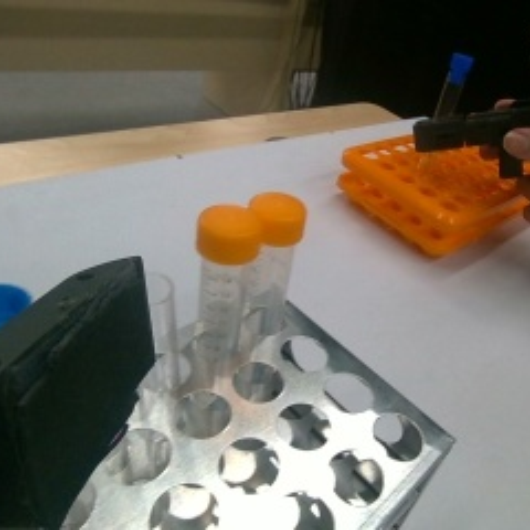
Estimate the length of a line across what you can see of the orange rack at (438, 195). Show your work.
Actual span ≈ 13.4 cm
Opposite edges: (368, 143), (492, 228)
Apparent span = √((492 − 368)² + (228 − 143)²) = 150 px
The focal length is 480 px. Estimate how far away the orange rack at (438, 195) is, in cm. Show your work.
Distance from the camera = focal length × actual span / apparent span = 480 × 13.4 / 150 = 42.9 cm
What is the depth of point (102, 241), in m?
0.33
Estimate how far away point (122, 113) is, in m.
1.94
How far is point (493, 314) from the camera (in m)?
0.36
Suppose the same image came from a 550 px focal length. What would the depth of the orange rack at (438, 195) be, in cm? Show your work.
Distance from the camera = focal length × actual span / apparent span = 550 × 13.4 / 150 = 49.1 cm
